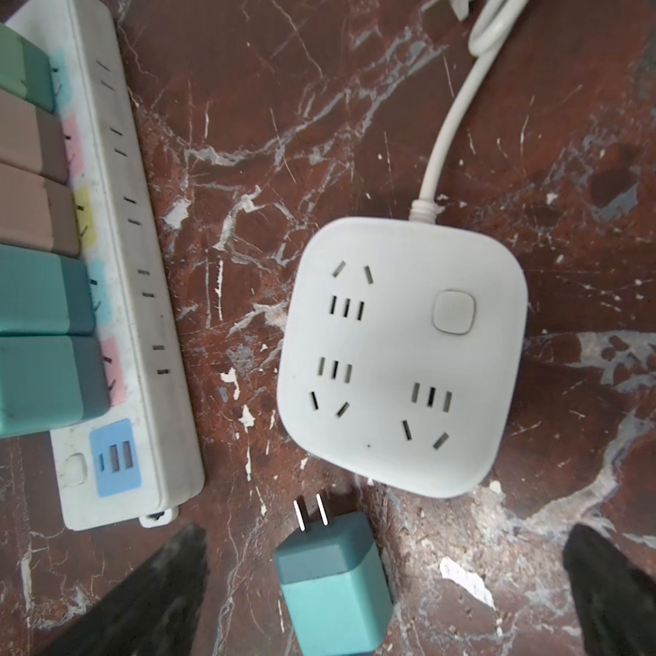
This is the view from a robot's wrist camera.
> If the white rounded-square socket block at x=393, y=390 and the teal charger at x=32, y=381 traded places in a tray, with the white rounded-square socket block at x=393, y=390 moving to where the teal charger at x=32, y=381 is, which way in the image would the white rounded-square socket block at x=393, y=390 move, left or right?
Left.
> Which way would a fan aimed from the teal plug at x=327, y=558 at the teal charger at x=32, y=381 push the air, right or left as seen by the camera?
Left.
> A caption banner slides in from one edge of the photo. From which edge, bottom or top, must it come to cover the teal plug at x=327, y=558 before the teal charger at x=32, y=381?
Bottom.
